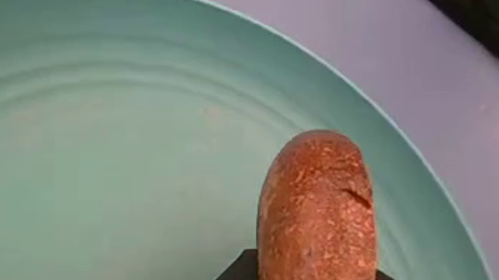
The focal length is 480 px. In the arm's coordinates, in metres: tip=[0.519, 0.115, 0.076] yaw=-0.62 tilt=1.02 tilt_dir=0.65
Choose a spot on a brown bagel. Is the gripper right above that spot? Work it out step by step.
Brown bagel: pixel (314, 264)
Going straight down, the gripper lands at: (293, 264)
Offset right in the picture ≈ -0.009 m (measured parallel to the ground, though from here the point appears right of the landing spot)
Offset up in the picture ≈ -0.011 m
Picture right, in the arm's axes = (cos(yaw), sin(yaw)) = (cos(-0.62), sin(-0.62)) = (0.814, -0.581)
Picture up, in the arm's axes = (-sin(yaw), cos(yaw)) = (0.581, 0.814)
Move = offset right * picture right + offset up * picture up = -0.009 * (0.814, -0.581) + (-0.011) * (0.581, 0.814) = (-0.014, -0.004) m
Target = tip + move = (0.519, 0.115) + (-0.014, -0.004) = (0.505, 0.111) m
Distance to move = sqrt((-0.014)^2 + (-0.004)^2) = 0.015 m
Lined up (within 0.02 m)? 0.015 < 0.02, so yes
